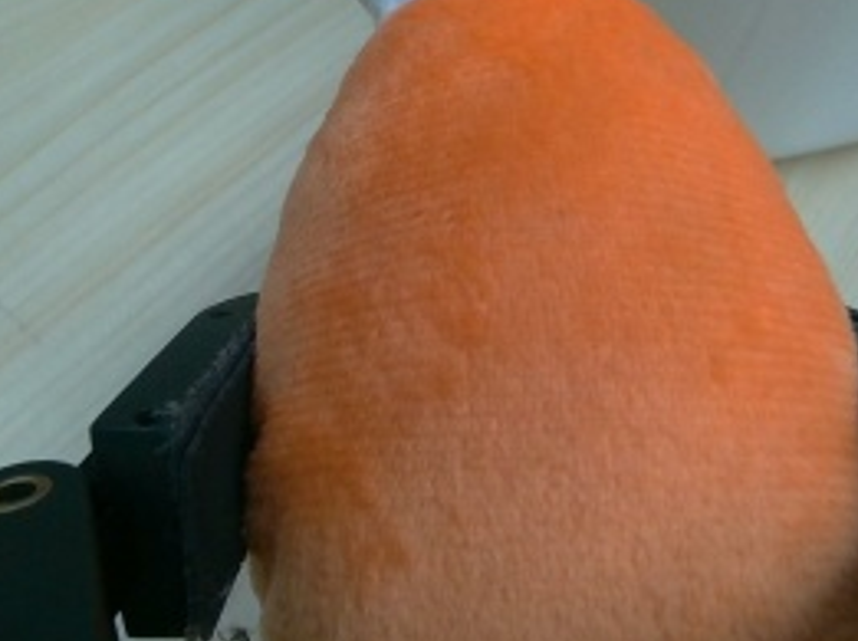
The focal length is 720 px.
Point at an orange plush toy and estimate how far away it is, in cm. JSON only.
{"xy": [563, 481], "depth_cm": 5.9}
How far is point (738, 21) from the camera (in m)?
0.18
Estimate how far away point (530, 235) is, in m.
0.06
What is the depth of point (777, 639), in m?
0.06
